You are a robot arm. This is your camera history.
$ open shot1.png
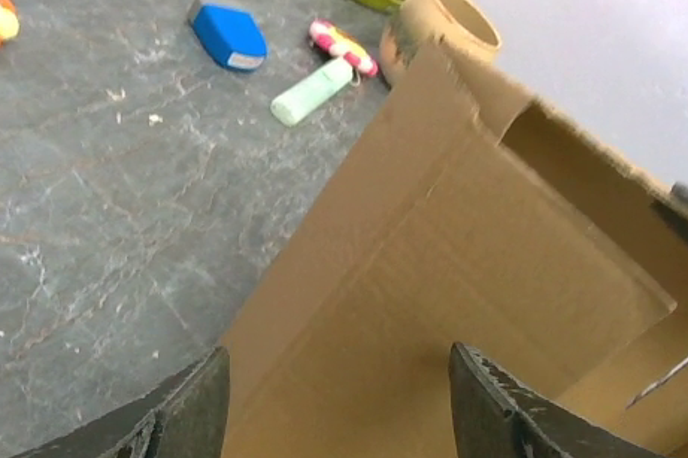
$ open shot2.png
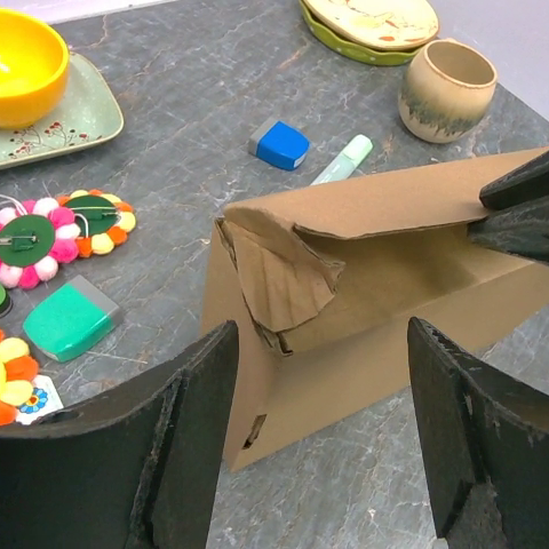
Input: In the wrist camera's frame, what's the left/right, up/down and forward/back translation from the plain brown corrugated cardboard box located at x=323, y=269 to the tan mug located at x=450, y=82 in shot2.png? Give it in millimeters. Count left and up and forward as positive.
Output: [-127, 196, 301]
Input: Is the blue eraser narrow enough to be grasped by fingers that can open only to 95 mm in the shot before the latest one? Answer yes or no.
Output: Yes
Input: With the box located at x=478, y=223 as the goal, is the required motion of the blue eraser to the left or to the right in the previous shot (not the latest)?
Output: right
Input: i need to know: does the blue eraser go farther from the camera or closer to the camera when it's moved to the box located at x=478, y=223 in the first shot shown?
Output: closer
